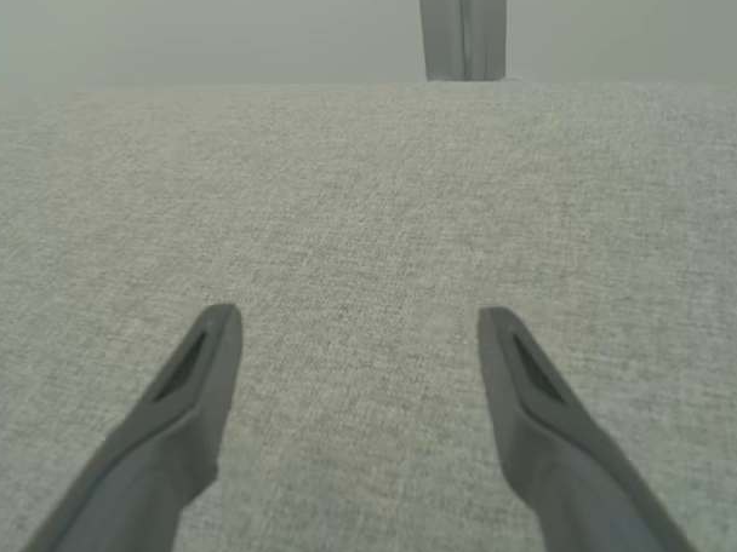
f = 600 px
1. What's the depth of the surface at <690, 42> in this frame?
0.492 m.
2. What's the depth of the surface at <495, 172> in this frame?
0.199 m.
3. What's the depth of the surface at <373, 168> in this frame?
0.210 m.
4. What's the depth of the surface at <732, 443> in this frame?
0.115 m.
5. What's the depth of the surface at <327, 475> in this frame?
0.120 m.
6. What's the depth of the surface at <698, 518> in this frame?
0.105 m.
